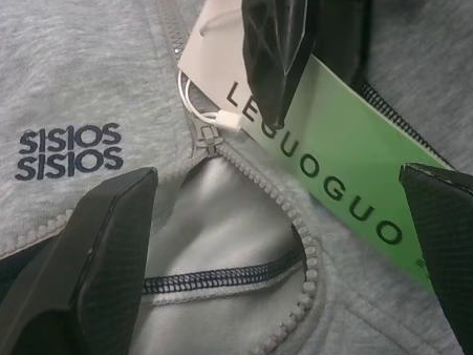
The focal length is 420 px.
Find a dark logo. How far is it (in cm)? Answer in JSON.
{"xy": [67, 151], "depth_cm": 17.6}
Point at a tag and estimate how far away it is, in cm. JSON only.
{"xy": [363, 195], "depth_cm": 14.4}
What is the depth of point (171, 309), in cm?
13.9
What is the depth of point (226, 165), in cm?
17.3
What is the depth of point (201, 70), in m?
0.18
